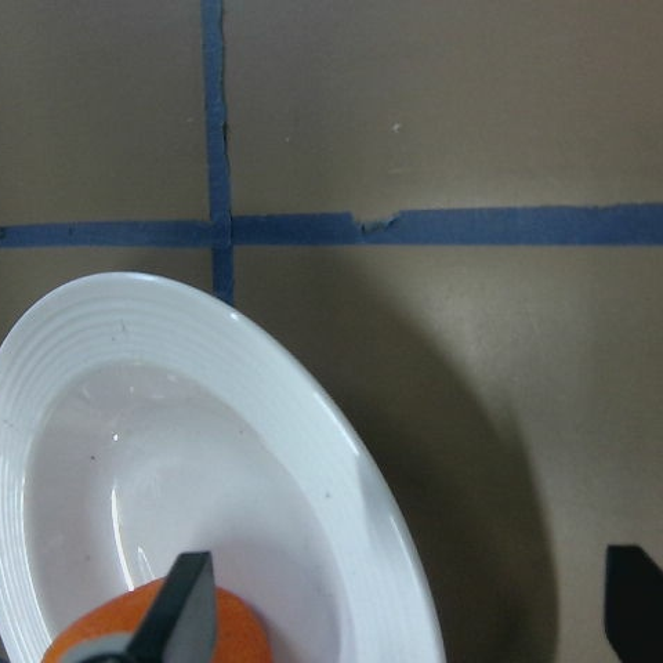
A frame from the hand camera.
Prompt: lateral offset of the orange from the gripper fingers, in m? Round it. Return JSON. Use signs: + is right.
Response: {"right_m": -0.05}

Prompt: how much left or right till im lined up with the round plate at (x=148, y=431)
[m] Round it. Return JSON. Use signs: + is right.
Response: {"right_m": -0.09}

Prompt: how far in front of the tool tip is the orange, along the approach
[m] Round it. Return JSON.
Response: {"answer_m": 0.05}

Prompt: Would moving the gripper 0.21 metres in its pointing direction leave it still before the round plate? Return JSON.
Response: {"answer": false}

